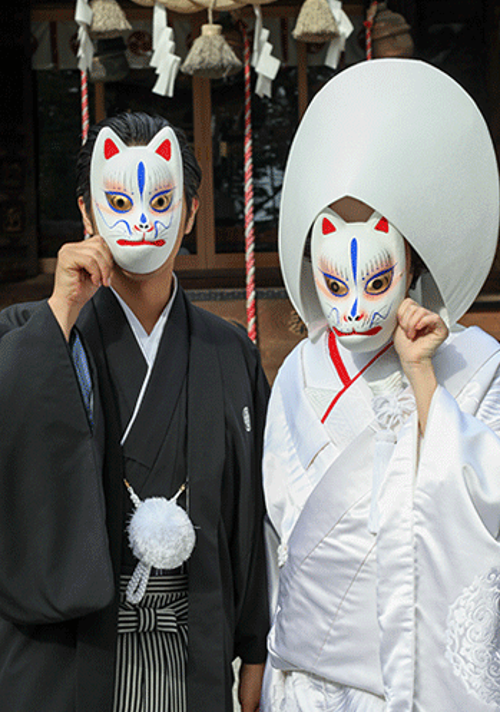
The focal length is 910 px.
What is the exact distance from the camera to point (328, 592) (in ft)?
5.74

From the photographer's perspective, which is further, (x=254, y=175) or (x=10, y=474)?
(x=254, y=175)

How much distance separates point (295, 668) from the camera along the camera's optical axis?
183 cm

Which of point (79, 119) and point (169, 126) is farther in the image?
point (79, 119)

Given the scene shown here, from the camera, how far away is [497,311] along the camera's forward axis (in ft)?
22.1

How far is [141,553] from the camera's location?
1.80m

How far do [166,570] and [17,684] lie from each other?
1.19 ft

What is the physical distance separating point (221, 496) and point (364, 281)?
572 mm

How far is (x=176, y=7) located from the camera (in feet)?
18.9

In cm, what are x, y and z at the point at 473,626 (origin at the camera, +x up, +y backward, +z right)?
(-48, -162, 40)

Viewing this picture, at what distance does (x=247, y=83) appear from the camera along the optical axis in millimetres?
5778

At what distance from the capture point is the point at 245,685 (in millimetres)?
2094

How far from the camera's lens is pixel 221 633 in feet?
6.25

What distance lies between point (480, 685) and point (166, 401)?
0.82 meters

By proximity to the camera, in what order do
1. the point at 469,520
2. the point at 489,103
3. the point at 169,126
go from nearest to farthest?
the point at 469,520, the point at 169,126, the point at 489,103

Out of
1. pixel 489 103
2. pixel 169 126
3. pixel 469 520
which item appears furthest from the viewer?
pixel 489 103

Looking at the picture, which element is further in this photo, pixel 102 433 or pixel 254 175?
pixel 254 175

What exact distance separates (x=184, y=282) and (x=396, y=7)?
287 centimetres

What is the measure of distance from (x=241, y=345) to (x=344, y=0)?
20.4 feet

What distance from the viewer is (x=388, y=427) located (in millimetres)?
1734

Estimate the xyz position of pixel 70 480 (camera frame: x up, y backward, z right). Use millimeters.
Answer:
(-240, -1745, -344)

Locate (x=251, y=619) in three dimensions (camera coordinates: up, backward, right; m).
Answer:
(-0.60, -2.06, 0.00)

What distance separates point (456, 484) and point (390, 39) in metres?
5.46
